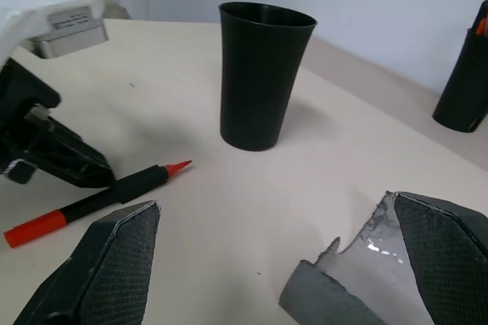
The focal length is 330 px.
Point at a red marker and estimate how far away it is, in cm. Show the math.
Position in the image: (142, 182)
Endpoints: (8, 243), (190, 160)
Apparent size = √((190 − 8)² + (243 − 160)²) = 200 px
Actual size ≈ 13.3 cm
Depth = focal length × actual size ÷ apparent size = 330 × 13.3 ÷ 200 = 21.9 cm
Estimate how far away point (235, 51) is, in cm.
25.8
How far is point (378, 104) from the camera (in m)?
0.47
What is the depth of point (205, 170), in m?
0.28
